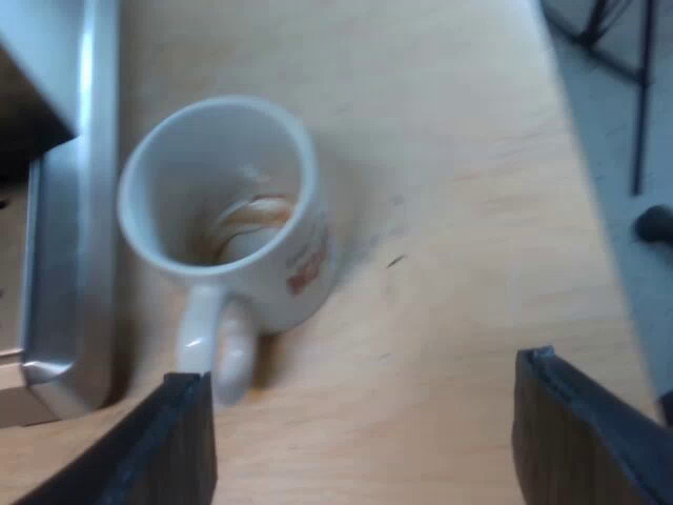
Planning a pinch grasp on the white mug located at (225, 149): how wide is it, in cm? 7.8 centimetres
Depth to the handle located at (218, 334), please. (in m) 0.265 metres
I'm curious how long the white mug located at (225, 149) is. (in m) 0.118 metres
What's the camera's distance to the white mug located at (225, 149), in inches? 12.3 inches
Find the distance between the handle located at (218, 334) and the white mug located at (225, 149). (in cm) 9.7 centimetres
